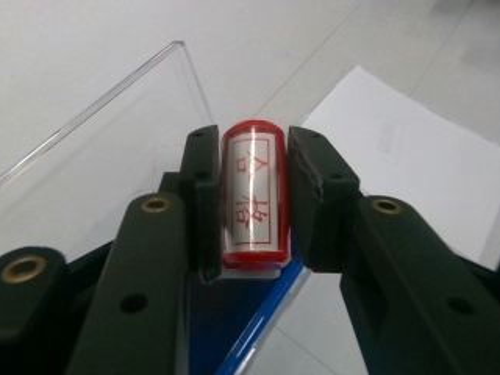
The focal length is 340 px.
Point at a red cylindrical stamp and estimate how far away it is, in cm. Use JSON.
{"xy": [255, 214], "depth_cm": 10.3}
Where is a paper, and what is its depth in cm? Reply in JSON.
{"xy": [421, 161], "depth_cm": 25.5}
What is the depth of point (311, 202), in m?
0.089
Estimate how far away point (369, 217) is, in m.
0.075
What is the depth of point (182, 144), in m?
0.253
